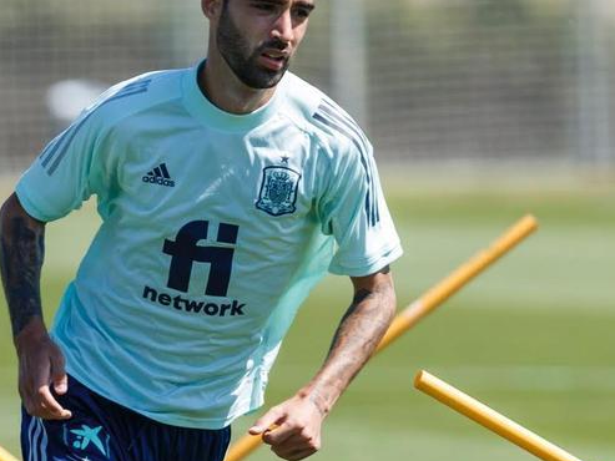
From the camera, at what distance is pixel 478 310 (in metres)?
45.1

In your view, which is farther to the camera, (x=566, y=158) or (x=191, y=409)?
(x=566, y=158)

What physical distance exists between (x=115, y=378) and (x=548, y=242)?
45.2 metres

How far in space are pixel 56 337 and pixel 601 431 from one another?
17.1m

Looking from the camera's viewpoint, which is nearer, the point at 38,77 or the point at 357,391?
the point at 357,391

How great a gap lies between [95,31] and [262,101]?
60.4m

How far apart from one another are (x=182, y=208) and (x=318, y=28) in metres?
61.5

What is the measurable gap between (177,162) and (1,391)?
69.9ft

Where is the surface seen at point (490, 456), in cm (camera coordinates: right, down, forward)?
(106, 132, 2834)

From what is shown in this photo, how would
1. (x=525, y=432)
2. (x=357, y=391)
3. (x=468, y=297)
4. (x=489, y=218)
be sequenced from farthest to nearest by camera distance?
(x=489, y=218), (x=468, y=297), (x=357, y=391), (x=525, y=432)

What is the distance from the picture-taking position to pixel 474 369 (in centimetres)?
3683

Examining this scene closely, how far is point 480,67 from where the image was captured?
73341 millimetres

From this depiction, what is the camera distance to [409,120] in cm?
7230

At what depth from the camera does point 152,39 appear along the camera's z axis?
244 feet

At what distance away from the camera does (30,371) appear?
12.9 m

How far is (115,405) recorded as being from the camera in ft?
43.6

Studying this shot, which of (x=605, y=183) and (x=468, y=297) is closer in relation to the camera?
(x=468, y=297)

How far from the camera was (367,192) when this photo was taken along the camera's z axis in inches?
521

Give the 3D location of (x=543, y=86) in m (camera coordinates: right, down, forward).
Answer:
(3.54, -2.16, 73.37)

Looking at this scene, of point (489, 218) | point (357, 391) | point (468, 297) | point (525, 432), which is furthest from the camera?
point (489, 218)

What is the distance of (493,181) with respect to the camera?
7251 cm

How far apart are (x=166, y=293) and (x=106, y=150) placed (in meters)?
0.47

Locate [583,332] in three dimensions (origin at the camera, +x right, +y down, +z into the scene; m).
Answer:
(2.37, 0.87, 41.96)
